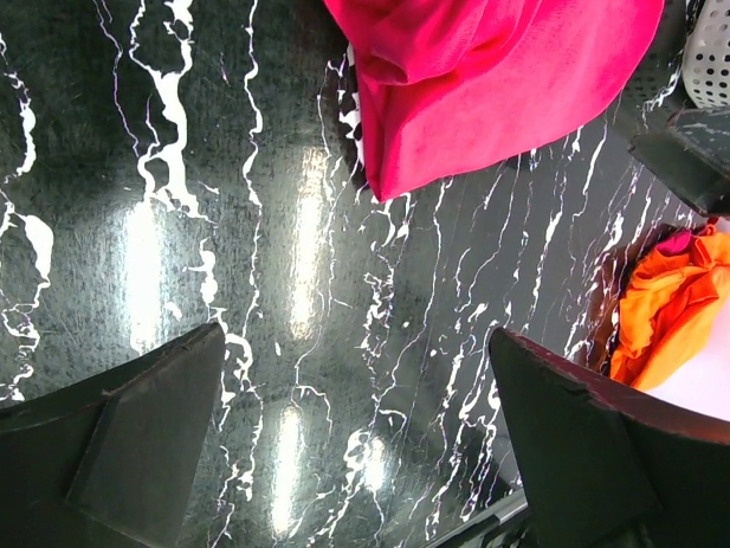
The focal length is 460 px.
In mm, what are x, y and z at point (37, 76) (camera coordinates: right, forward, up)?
(-118, 165, 71)

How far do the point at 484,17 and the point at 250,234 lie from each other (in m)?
0.146

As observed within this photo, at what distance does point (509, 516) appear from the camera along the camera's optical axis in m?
0.603

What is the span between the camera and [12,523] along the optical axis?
6.3cm

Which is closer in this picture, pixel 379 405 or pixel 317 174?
pixel 317 174

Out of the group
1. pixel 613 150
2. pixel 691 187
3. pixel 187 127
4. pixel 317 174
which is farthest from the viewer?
pixel 613 150

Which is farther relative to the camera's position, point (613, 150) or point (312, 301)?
point (613, 150)

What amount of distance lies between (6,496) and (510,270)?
37.4 centimetres

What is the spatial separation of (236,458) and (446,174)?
0.219 meters

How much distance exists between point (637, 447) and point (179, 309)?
0.686ft

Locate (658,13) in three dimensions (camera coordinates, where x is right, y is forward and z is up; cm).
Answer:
(17.9, 28.0, 15.9)

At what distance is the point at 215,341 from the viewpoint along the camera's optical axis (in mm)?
143

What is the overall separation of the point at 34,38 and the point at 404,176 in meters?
0.167

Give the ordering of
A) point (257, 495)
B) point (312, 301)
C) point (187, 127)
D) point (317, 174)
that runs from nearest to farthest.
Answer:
point (187, 127), point (317, 174), point (312, 301), point (257, 495)

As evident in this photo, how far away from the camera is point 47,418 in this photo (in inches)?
2.87

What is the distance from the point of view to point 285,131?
0.228 m

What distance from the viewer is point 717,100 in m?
0.442

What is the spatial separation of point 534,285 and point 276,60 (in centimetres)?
30.8

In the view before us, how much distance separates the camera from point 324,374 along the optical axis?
1.007 ft

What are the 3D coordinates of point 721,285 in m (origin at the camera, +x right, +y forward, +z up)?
(0.477, 0.612, -0.016)

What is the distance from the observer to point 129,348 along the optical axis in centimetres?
22.2

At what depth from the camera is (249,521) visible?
31.6cm

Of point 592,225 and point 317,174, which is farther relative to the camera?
point 592,225
